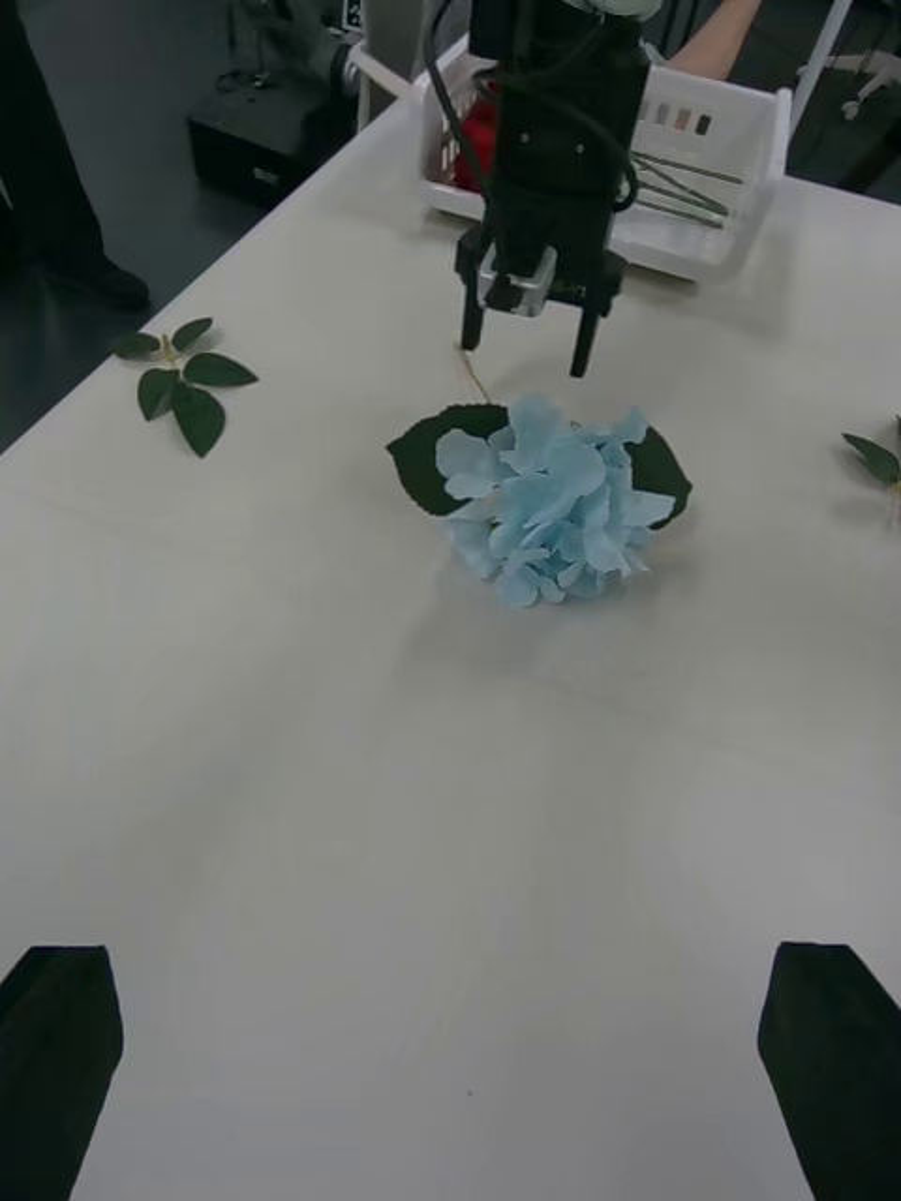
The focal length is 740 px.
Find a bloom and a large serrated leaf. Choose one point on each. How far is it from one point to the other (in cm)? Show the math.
Bloom: at (539, 507), depth ≈ 43.5 cm
Large serrated leaf: at (413, 456), depth ≈ 51.1 cm
Gap in the image plane ≈ 9.0 cm
Depth gap = 51.1 − 43.5 = 7.6 cm
Distance = √(gap in the image plane² + depth gap²) = √(9.0² + 7.6²) = 11.8 cm
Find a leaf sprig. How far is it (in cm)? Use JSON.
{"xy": [183, 385], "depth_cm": 58.3}
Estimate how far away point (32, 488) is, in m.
0.51
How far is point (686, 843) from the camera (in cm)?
41.0
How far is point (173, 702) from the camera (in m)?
0.43
